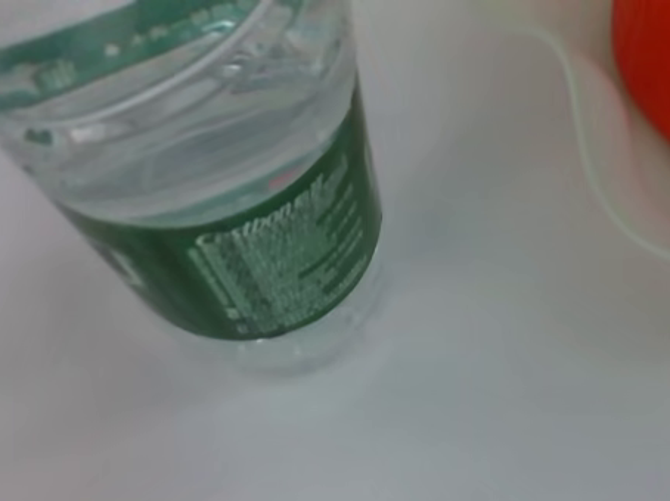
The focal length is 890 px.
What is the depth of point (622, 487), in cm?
21.5
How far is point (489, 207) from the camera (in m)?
0.24
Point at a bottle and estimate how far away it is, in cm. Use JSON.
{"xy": [223, 164], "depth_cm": 13.8}
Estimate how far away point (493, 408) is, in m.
0.22
